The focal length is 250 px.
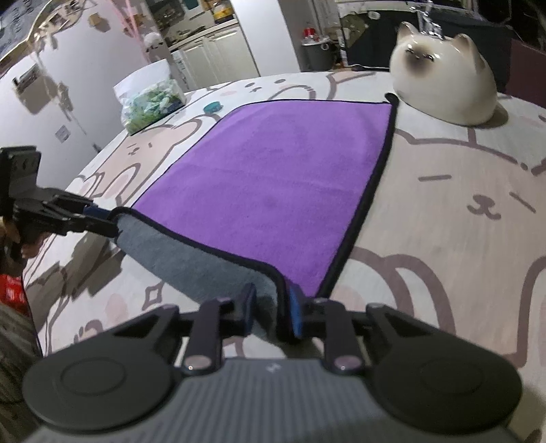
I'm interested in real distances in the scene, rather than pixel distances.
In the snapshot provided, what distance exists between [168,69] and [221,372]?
74.7 centimetres

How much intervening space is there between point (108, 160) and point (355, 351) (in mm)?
691

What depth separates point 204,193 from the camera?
0.949 feet

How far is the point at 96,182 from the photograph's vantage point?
0.476 meters

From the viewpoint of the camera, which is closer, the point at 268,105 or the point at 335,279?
the point at 335,279

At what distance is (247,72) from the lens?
2138mm

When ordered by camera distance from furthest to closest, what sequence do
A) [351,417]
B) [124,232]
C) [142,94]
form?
[142,94] → [124,232] → [351,417]

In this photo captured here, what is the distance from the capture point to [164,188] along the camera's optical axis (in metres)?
0.326

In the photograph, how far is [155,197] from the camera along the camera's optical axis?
0.320 metres

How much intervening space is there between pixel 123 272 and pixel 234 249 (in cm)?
14.6

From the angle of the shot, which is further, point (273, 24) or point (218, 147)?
point (273, 24)

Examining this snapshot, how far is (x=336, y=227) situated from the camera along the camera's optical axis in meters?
0.204

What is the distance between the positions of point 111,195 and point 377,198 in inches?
16.99

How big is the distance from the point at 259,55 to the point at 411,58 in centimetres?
216.9

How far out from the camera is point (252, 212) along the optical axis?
0.245 meters

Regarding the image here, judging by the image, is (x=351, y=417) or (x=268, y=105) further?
(x=268, y=105)

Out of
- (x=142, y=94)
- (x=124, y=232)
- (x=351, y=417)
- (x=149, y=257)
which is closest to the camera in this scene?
(x=351, y=417)

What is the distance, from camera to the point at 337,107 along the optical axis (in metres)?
0.329

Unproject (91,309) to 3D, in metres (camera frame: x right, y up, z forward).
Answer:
(-0.216, -0.093, 0.235)

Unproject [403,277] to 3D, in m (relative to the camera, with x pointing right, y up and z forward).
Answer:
(0.094, -0.033, 0.163)

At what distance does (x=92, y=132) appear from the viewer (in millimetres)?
822

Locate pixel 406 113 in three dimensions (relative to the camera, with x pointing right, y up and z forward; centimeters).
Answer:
(18.1, 16.1, 28.4)

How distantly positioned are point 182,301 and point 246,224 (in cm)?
9.3
